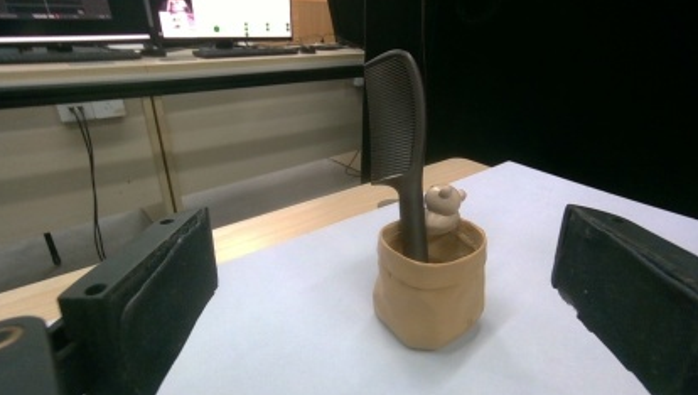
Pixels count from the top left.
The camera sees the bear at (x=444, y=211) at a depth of 27.0 centimetres.
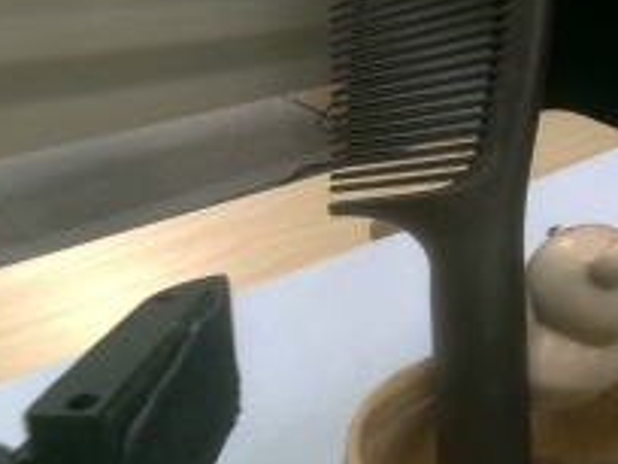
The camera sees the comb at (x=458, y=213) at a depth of 11.9 centimetres.
